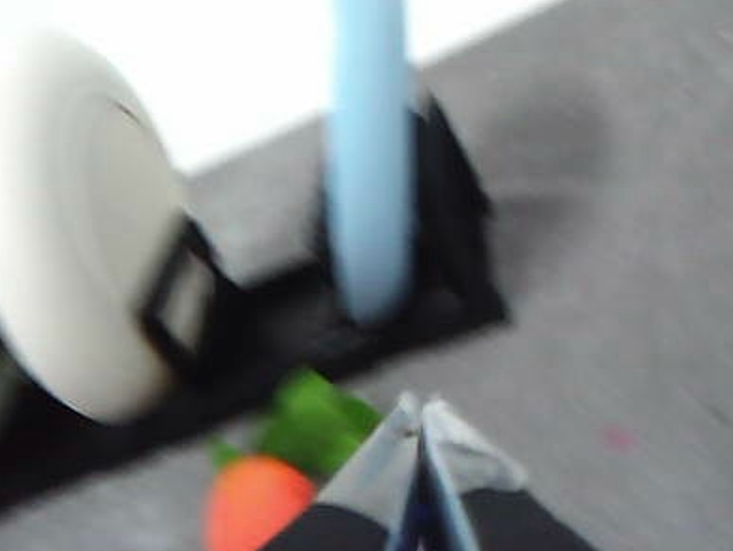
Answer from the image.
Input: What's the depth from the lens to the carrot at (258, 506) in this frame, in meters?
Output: 0.325 m, roughly.
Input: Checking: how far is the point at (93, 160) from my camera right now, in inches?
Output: It's roughly 16.0 in from the lens.
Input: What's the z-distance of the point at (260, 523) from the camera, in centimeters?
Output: The camera is 32.0 cm from the point at (260, 523).
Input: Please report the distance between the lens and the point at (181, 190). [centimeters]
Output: Around 50.2 cm.
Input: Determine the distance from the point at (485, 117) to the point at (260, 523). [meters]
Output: Roughly 0.378 m in a straight line.
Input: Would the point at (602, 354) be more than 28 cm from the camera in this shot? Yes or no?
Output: Yes.
